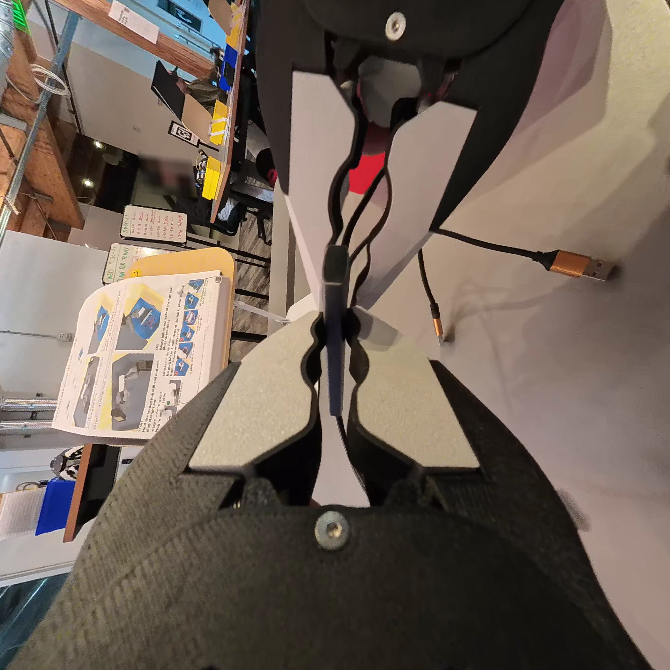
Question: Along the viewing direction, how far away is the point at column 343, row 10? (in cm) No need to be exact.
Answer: 8 cm

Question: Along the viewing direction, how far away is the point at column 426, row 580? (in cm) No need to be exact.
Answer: 4 cm

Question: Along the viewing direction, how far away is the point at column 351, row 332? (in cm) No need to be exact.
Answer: 12 cm

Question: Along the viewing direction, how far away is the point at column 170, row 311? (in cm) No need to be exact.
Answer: 49 cm

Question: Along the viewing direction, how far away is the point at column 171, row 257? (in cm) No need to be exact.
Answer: 52 cm

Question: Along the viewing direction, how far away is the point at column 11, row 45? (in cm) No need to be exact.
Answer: 283 cm

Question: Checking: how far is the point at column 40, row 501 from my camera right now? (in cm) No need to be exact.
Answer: 122 cm

